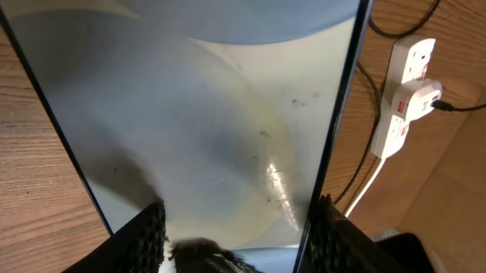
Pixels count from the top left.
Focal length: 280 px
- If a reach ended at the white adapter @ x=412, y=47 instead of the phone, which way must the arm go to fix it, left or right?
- left
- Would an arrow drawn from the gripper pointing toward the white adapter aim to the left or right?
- right
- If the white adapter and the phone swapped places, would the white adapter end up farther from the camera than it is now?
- no
